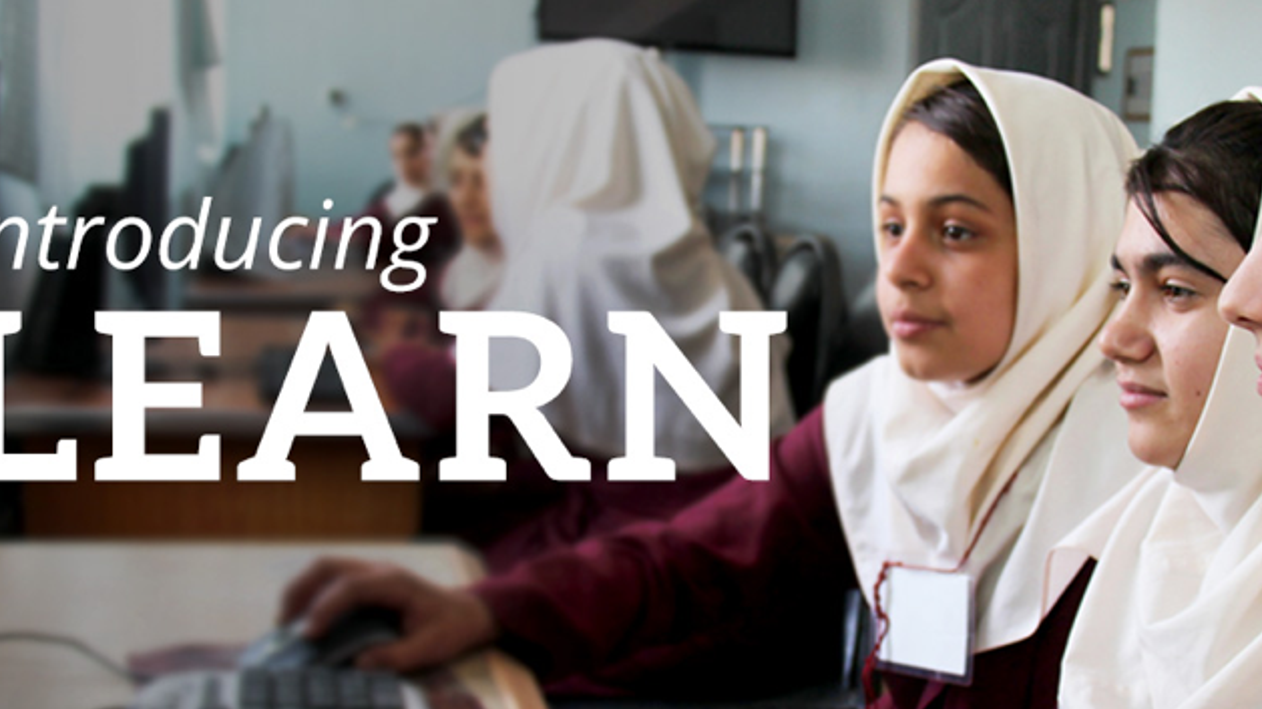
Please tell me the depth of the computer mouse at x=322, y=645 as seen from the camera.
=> 108 cm
